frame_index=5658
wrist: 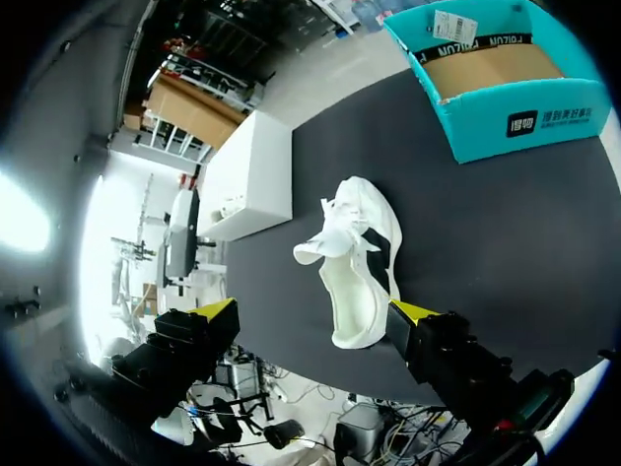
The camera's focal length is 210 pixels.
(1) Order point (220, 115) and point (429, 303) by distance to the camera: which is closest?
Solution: Point (429, 303).
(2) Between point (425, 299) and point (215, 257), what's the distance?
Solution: 2.832 m.
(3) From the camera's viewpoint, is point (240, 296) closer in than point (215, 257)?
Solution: Yes.
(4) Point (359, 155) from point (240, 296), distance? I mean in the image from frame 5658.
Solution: 0.582 m.
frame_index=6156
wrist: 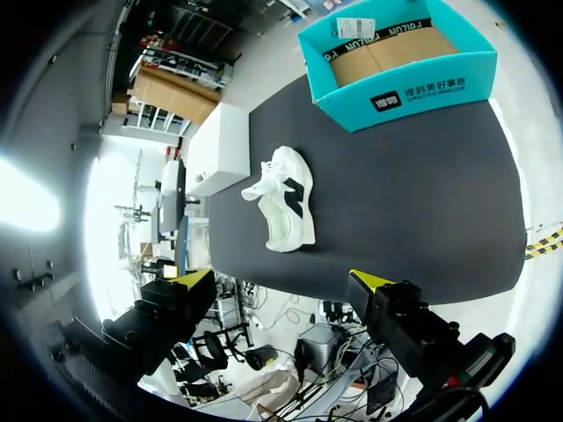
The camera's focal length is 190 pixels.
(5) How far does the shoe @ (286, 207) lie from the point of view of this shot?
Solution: 0.433 m.
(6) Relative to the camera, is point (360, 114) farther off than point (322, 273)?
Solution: No.
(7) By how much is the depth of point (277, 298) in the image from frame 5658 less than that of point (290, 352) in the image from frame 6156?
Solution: 0.904 m.
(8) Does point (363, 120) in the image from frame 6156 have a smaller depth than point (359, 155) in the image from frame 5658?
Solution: Yes.
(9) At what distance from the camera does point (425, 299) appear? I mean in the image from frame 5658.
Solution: 0.286 m.
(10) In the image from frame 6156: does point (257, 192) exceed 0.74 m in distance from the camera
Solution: No.
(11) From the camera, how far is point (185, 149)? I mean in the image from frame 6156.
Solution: 4.385 m.
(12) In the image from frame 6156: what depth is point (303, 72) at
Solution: 1.587 m.
